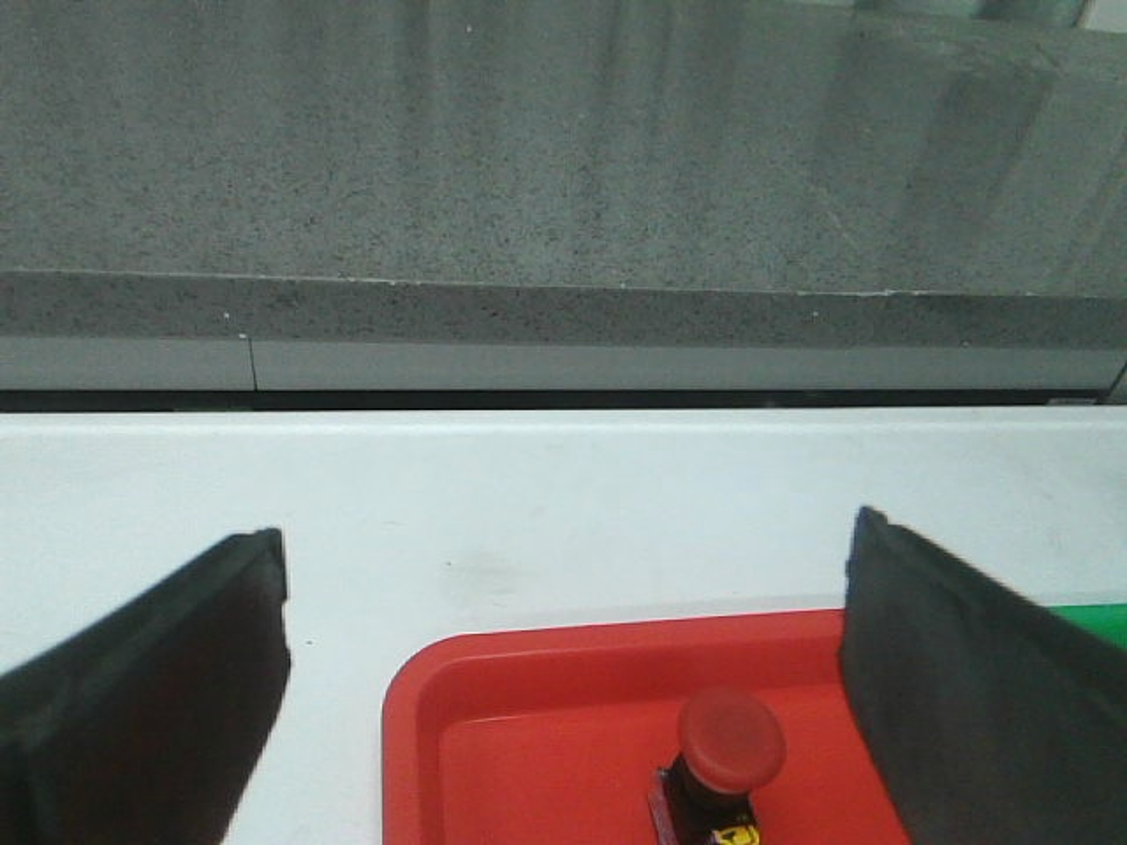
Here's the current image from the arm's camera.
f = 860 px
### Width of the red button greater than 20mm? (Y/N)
Y

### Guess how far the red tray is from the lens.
378mm

